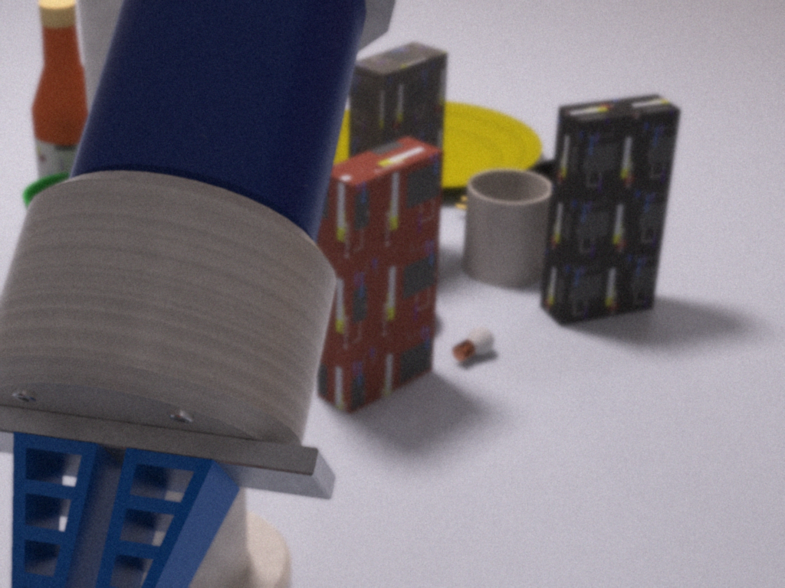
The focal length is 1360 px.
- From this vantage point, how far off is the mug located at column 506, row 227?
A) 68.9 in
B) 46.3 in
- B)
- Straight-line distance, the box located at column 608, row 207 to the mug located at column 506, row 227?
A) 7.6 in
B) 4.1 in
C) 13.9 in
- B)
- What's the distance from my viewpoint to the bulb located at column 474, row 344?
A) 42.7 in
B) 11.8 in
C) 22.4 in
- A)
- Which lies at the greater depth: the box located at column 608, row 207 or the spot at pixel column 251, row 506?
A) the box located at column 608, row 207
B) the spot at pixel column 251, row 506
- A)
